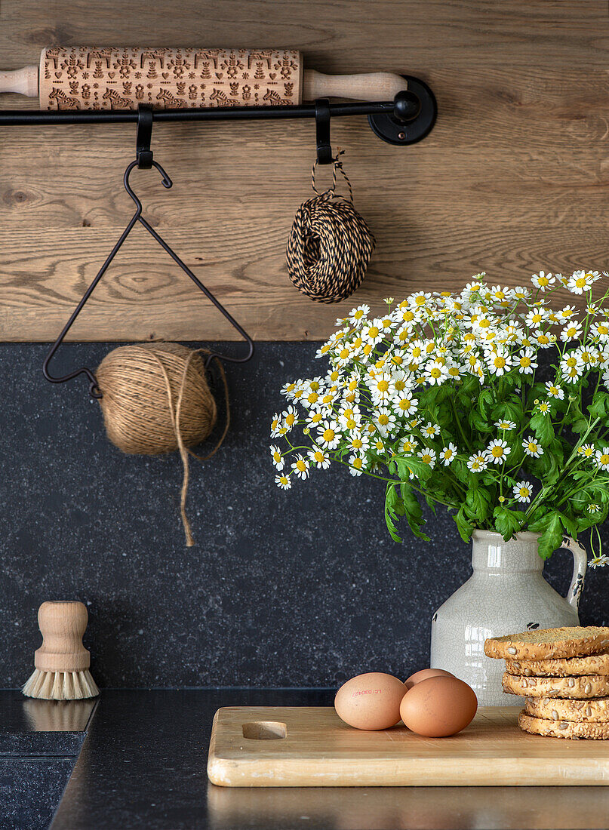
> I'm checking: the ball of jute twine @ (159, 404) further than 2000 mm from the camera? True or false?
false
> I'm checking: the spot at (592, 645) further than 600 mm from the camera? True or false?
true
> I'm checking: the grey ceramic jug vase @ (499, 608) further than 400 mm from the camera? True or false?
true
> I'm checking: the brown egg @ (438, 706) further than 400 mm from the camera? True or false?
true
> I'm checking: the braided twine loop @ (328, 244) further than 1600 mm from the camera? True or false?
false
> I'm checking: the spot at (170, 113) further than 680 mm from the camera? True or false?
true
